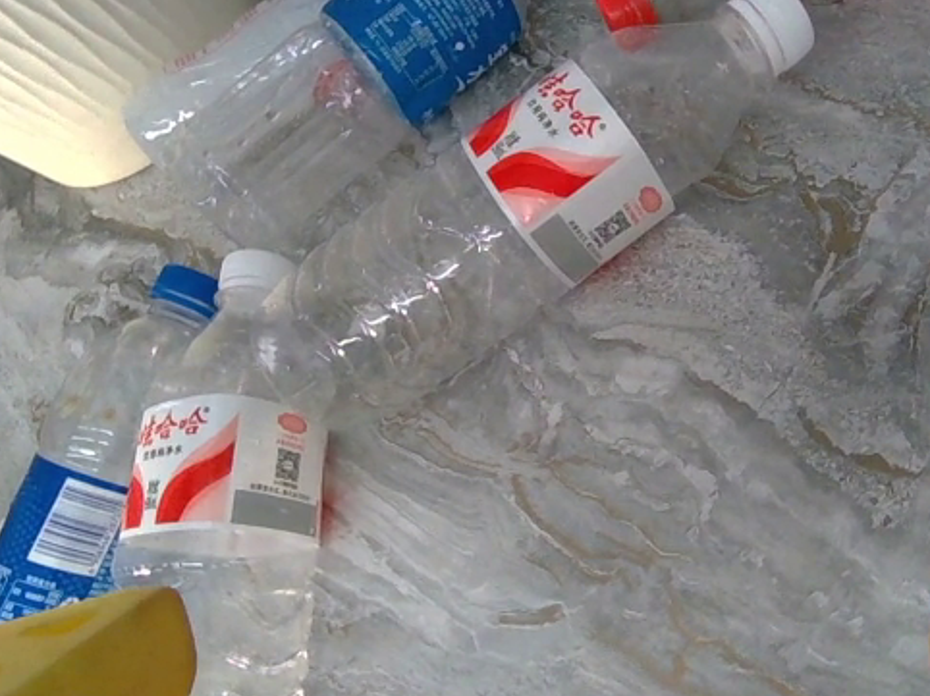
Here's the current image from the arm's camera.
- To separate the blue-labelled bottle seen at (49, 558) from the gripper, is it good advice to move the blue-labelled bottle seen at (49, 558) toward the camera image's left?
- Yes.
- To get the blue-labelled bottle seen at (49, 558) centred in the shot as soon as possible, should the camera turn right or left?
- Left.
